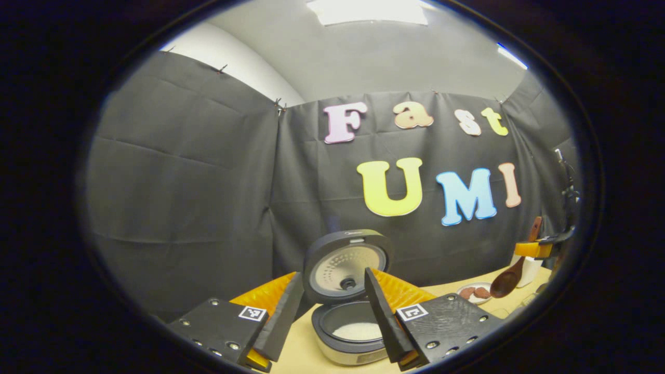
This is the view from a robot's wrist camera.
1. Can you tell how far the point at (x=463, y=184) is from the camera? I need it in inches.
Roughly 27.8 inches from the viewpoint.
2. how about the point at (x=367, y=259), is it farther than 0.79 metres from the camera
no
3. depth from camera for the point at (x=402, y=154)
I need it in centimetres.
Looks like 86.3 centimetres.
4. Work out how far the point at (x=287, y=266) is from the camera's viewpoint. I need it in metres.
Estimated at 0.892 metres.
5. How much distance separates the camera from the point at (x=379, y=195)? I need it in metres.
Roughly 0.841 metres from the viewpoint.
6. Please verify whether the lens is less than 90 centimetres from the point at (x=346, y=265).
yes
